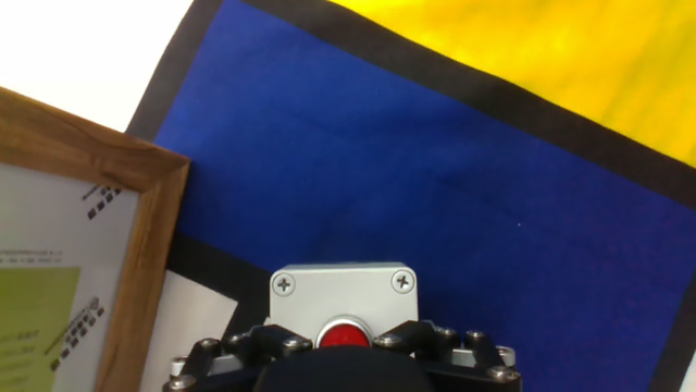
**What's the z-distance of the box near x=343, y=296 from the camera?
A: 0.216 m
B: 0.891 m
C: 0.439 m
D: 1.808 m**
A

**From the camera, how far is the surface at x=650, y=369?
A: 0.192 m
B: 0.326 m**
B

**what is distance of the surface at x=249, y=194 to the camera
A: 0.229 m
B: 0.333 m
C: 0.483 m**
B

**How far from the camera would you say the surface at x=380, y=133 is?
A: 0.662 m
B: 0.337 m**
B

